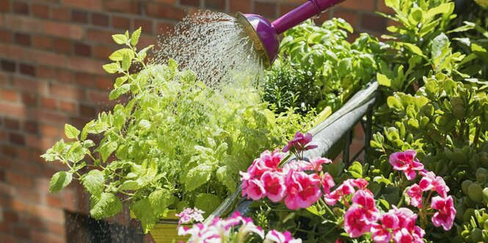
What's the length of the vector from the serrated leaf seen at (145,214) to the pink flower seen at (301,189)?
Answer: 0.31 m
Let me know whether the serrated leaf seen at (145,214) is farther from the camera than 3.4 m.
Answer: No
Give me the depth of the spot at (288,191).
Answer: 1.17 m
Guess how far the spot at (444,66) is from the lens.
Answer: 1.73 m
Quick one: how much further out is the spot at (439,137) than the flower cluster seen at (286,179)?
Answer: 0.32 m
